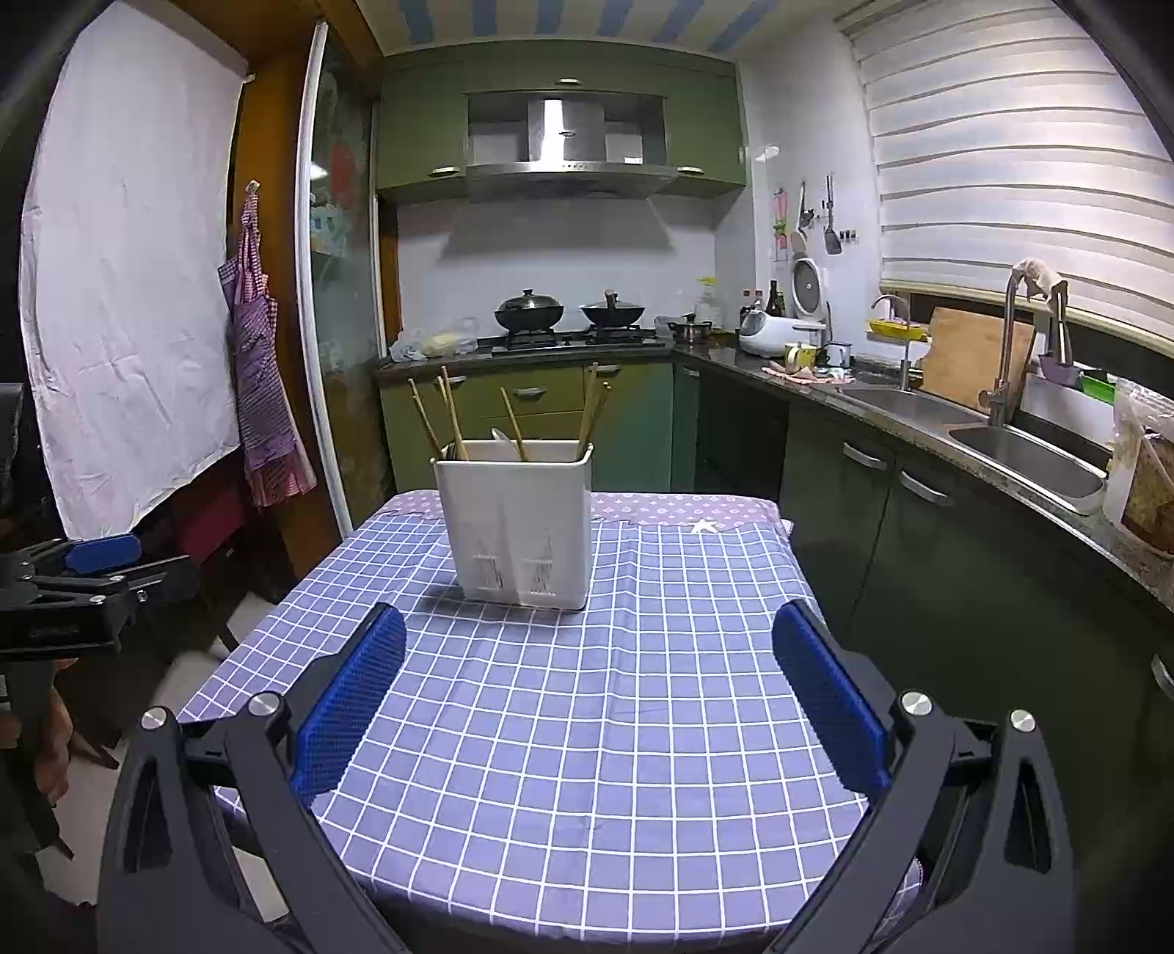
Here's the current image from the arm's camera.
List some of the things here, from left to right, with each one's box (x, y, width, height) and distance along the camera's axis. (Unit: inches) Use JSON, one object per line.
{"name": "purple checkered apron", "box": [219, 191, 97, 315], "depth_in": 48.4}
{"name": "white utensil holder", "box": [433, 440, 159, 170], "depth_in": 16.3}
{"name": "stainless steel range hood", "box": [466, 94, 212, 106], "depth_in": 73.6}
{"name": "black gas stove", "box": [491, 326, 175, 28], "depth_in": 77.8}
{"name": "black wok", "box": [495, 289, 69, 43], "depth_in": 74.8}
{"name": "black wok", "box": [582, 290, 63, 38], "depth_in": 76.7}
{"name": "white rice cooker", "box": [739, 232, 92, 125], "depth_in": 59.9}
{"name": "stainless steel sink", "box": [840, 386, 144, 41], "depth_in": 34.6}

